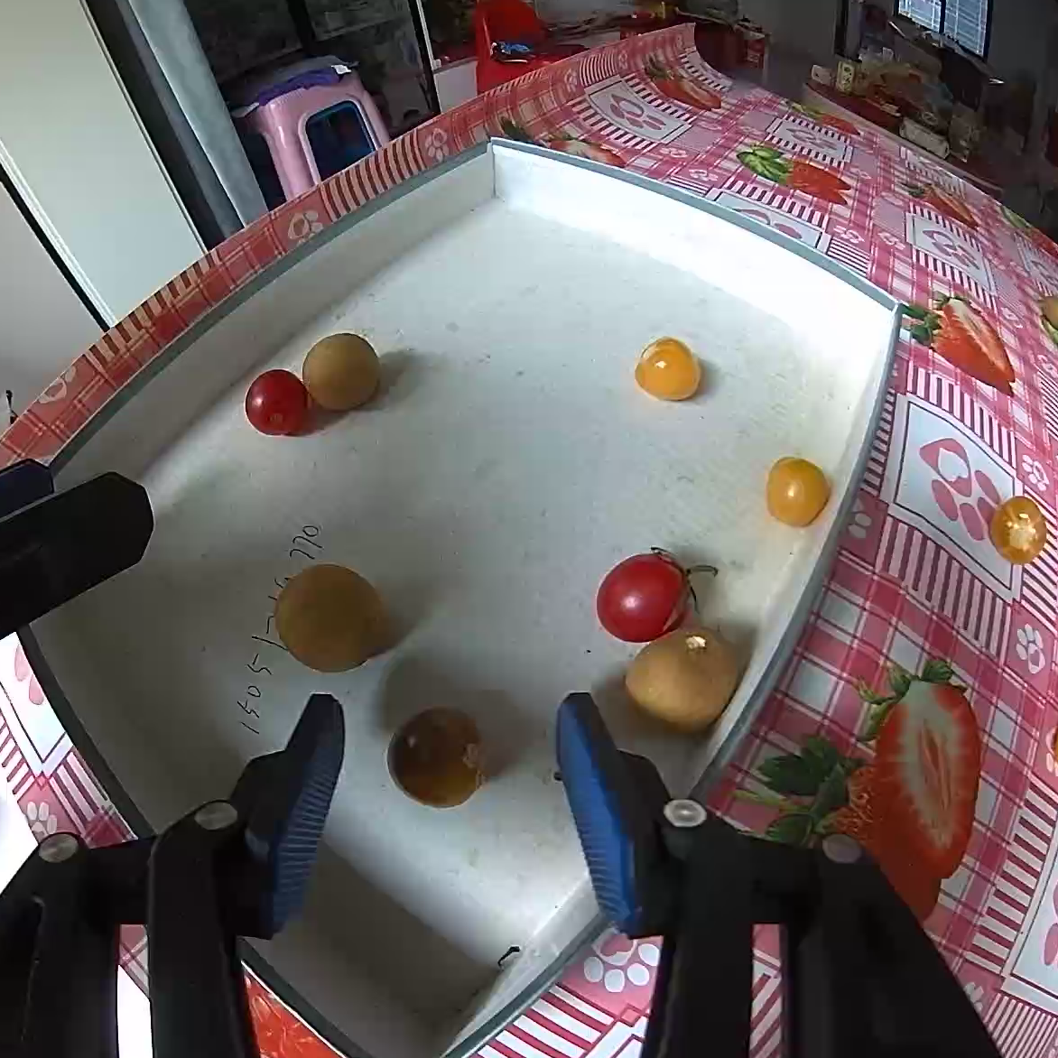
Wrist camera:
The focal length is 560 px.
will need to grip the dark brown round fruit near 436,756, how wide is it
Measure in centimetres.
2.1 centimetres
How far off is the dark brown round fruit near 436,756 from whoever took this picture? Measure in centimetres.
11.5 centimetres
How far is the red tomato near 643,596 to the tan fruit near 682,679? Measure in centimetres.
2.3 centimetres
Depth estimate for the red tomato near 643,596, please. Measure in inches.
4.9 inches
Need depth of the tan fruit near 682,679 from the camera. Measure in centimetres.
11.2 centimetres
